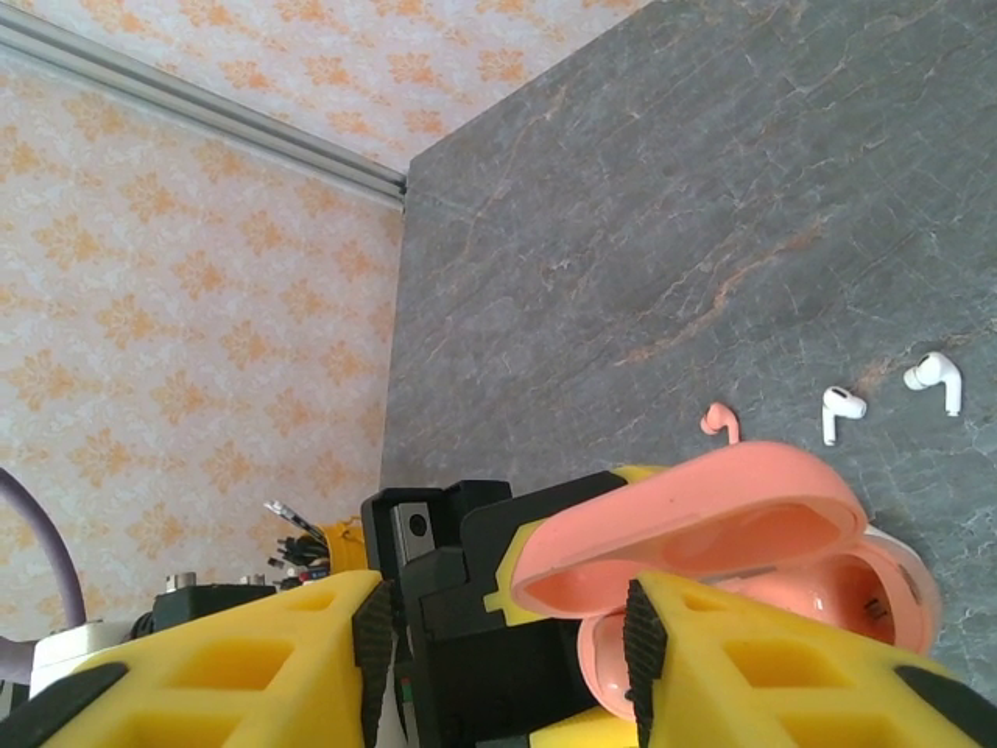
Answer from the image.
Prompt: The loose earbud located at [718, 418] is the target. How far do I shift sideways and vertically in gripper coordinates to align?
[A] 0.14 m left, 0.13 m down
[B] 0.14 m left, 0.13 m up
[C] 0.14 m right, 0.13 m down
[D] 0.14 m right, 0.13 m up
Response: C

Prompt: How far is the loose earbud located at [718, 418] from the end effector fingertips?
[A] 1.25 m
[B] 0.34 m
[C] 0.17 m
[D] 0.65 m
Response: B

